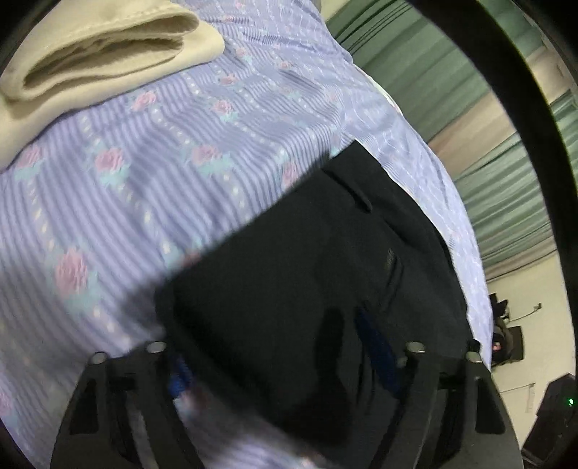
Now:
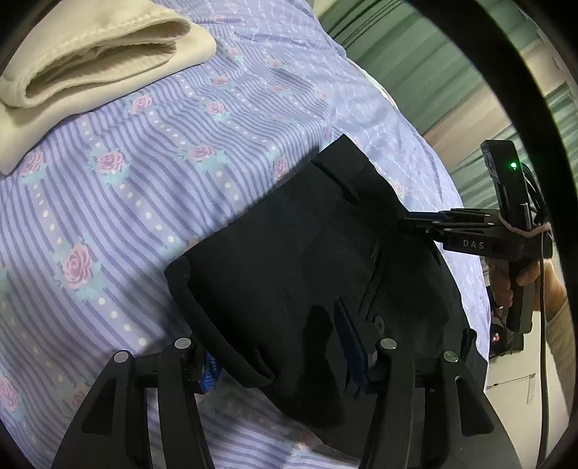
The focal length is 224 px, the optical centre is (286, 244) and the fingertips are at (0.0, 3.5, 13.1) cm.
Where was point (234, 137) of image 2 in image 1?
[241, 139]
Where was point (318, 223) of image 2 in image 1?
[329, 231]
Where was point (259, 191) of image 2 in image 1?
[267, 198]
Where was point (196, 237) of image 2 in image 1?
[198, 246]
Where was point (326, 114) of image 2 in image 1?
[336, 118]
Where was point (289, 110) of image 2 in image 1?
[298, 113]
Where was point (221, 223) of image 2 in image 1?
[225, 232]
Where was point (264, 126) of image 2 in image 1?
[273, 128]
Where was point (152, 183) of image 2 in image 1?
[153, 185]
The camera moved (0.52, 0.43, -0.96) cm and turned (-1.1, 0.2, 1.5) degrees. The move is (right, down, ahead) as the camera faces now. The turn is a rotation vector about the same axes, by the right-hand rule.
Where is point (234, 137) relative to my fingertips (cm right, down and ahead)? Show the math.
Match in image 1: (241, 139)
Lens distortion: too large to triangulate
Depth by eye ≈ 16.5 cm
Right of the camera ≈ -4.2 cm
Down from the camera ≈ -8.7 cm
From the fingertips = (right, down, depth) − fingertips = (-4.2, -8.7, 16.5) − (0.0, 3.5, 13.1) = (-4.2, -12.2, 3.4) cm
Between the fingers? no
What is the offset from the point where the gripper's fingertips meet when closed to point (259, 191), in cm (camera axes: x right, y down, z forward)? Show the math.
Match in image 1: (267, 198)
Lens distortion: small
With the camera's turn undone = (267, 198) rotated by (1.1, -0.2, -1.5) degrees = (265, 194)
Disparity in x = 265 − 259 = 6 px, too small to triangulate
Depth by eye ≈ 16.6 cm
Right of the camera = (x − centre x) × depth ÷ focal length = (259 − 286) × 16.6 ÷ 224 = -2.0 cm
Down from the camera = (y − centre y) × depth ÷ focal length = (191 − 244) × 16.6 ÷ 224 = -3.9 cm
From the fingertips = (right, down, depth) − fingertips = (-2.0, -3.9, 16.6) − (0.0, 3.5, 13.1) = (-2.0, -7.4, 3.5) cm
Between the fingers? no
